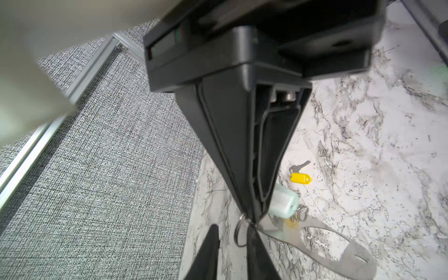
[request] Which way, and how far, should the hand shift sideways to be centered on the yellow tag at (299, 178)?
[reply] right: 17 cm
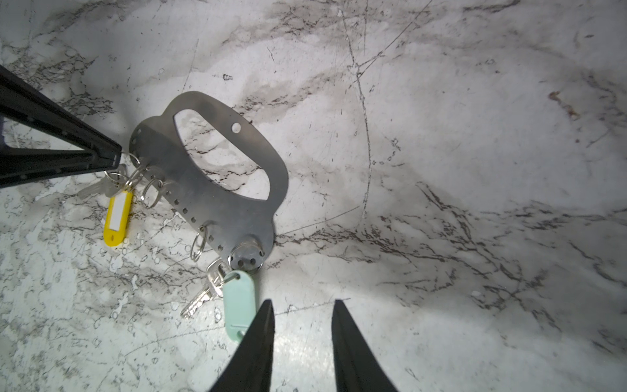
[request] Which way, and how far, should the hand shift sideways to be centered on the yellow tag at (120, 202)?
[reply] left: 14 cm
